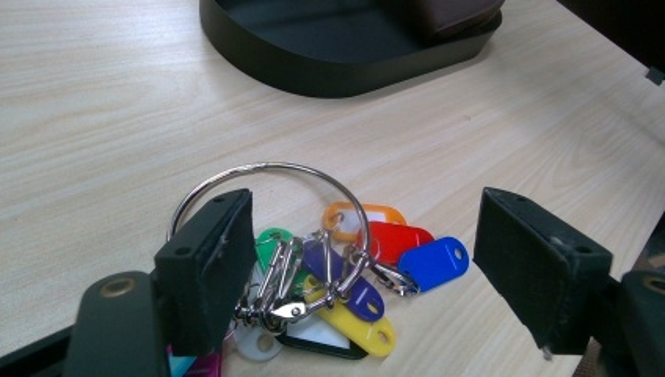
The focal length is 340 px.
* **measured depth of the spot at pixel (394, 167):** 0.21 m
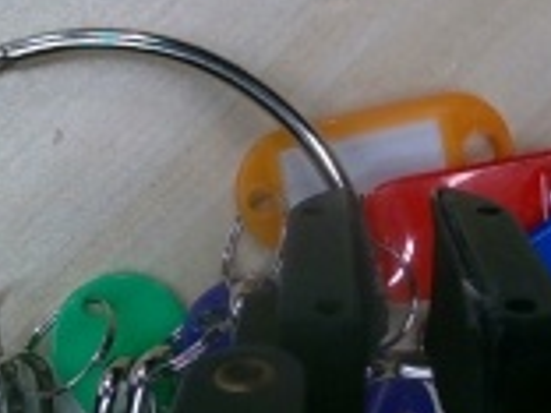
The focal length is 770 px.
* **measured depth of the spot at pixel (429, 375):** 0.13 m
